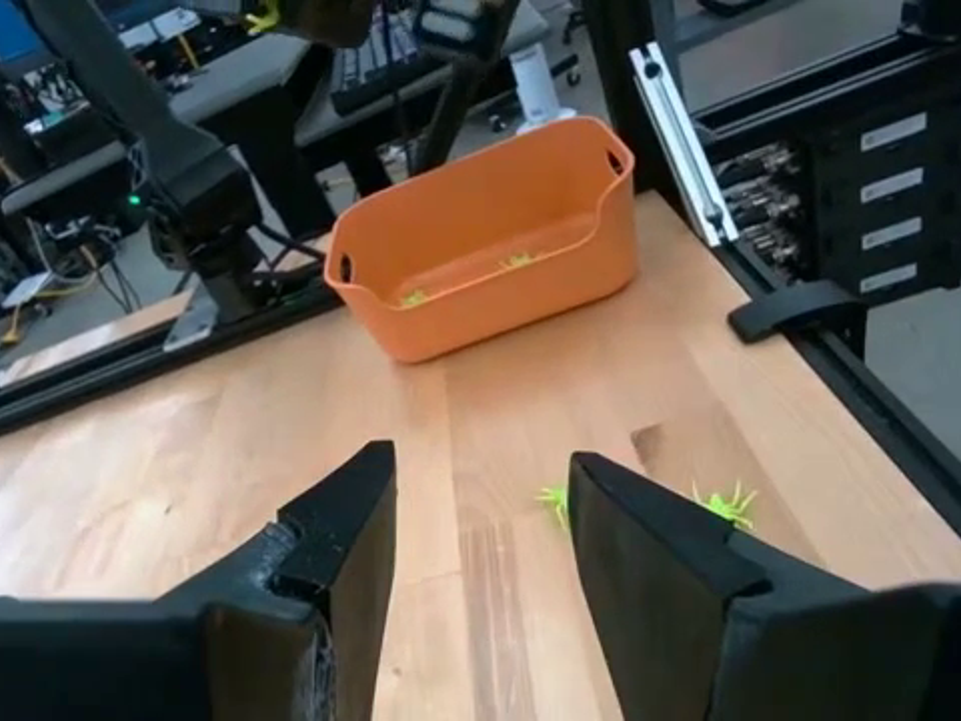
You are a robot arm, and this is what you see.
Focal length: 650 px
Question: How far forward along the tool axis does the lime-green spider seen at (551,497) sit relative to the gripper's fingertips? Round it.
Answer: 18cm

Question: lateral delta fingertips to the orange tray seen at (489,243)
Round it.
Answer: Right: 4cm

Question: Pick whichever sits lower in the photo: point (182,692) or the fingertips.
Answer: Point (182,692)

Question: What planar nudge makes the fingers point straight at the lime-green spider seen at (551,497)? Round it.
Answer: Right: 5cm; down: 11cm

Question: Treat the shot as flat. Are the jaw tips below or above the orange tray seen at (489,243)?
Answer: Below

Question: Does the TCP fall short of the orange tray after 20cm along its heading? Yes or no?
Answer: Yes

